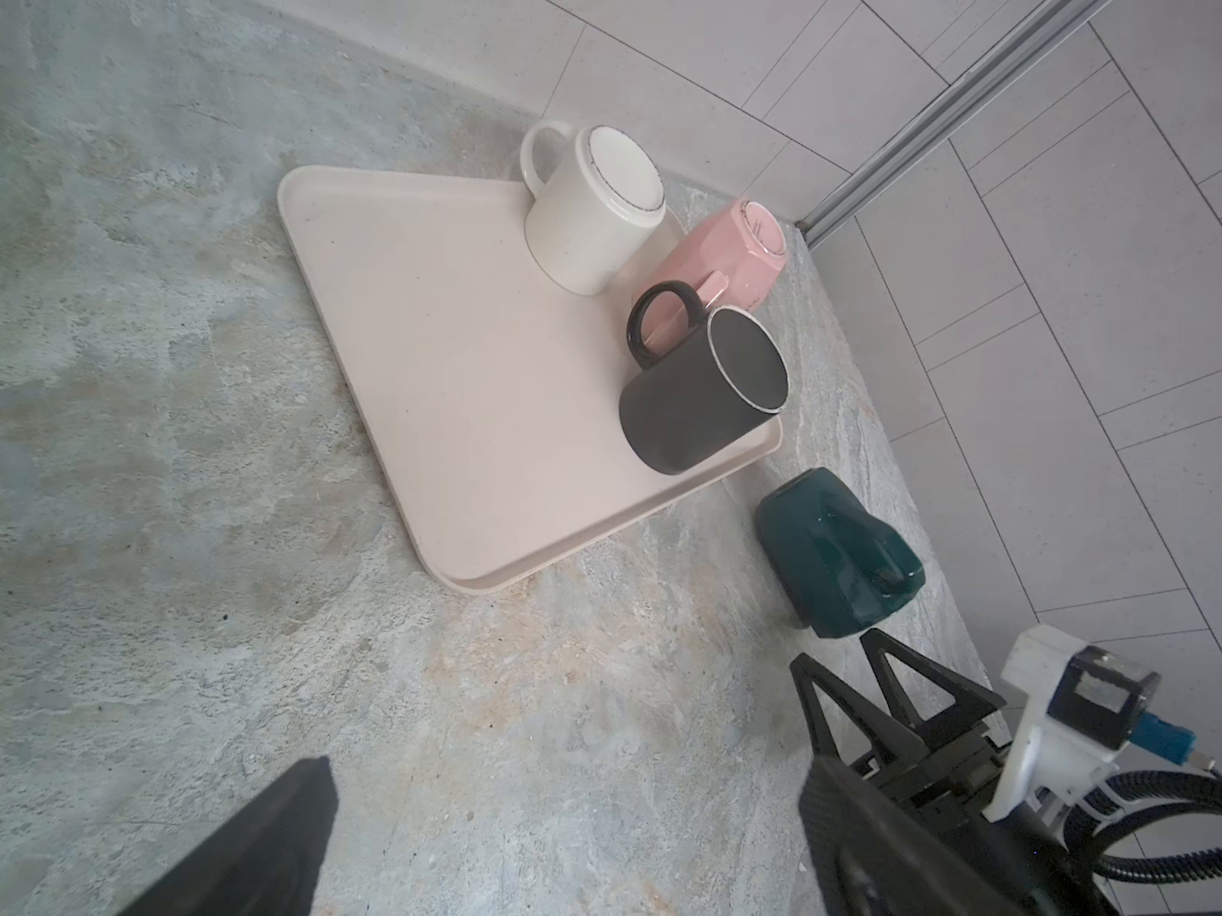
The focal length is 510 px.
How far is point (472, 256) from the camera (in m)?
0.374
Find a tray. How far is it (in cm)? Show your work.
Location: (489, 365)
Edges: (446, 177), (619, 529)
Span in pixels = √((619 - 446)² + (529 - 177)²) = 392 px
True span ≈ 27.5 cm
Depth = focal length · true span / span in pixels = 510 · 27.5 / 392 = 35.8 cm
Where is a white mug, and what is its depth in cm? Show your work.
Location: (596, 215)
Edges: (530, 210), (664, 201)
Span in pixels = √((664 - 530)² + (210 - 201)²) = 134 px
True span ≈ 10.1 cm
Depth = focal length · true span / span in pixels = 510 · 10.1 / 134 = 38.4 cm
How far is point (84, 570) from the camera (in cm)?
20.9
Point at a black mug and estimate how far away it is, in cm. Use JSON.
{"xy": [703, 394], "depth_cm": 33.7}
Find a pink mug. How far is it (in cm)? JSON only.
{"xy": [728, 256], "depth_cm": 37.8}
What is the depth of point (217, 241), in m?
0.283
